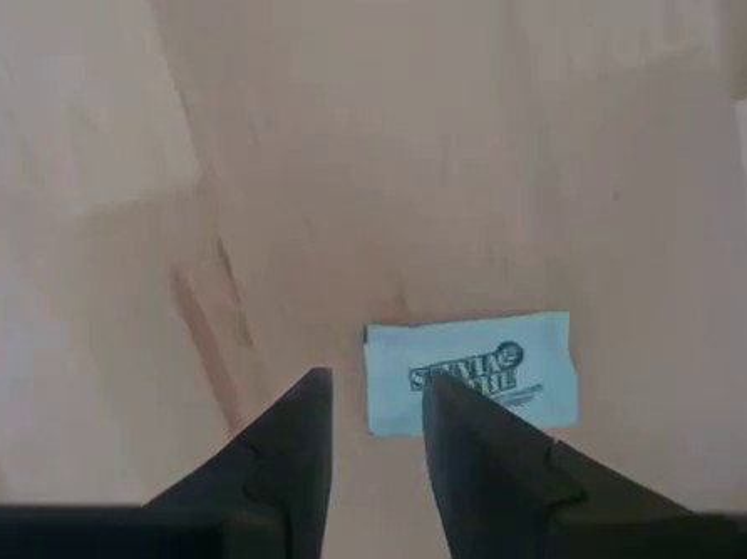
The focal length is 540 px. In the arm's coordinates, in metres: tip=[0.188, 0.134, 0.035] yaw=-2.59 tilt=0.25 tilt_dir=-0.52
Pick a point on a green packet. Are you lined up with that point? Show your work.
Green packet: pixel (504, 353)
Going straight down, the gripper lands at: (384, 344)
Error right in the picture ≈ 0.033 m
Error up in the picture ≈ -0.002 m
Picture right, in the arm's axes = (cos(yaw), sin(yaw)) = (cos(-2.59), sin(-2.59)) = (-0.852, -0.524)
Picture up, in the arm's axes = (-sin(yaw), cos(yaw)) = (0.524, -0.852)
Move = error right · picture right + error up · picture up = 0.033 · (-0.852, -0.524) + (-0.002) · (0.524, -0.852) = (-0.029, -0.016) m
New position = tip + move = (0.188, 0.134) + (-0.029, -0.016) = (0.159, 0.118) m
Distance to move = √((-0.029)² + (-0.016)²) = 0.033 m
Lined up (within 0.02 m)? 0.033 ≥ 0.02, so no
